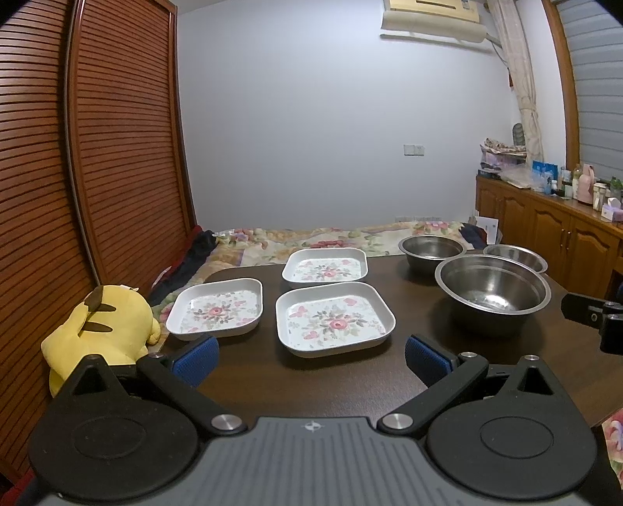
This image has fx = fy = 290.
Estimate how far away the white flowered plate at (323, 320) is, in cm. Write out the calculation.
True size ≈ 15.0 cm
Edge pixels: (277, 327), (390, 310)
Size in the image = √((390 - 277)² + (327 - 310)²) = 114 px
Distance from the camera = focal length × true size / size in the image = 290 × 15.0 / 114 = 38.2 cm
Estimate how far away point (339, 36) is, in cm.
169.6
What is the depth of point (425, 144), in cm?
203.6
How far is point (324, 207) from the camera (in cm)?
227.7
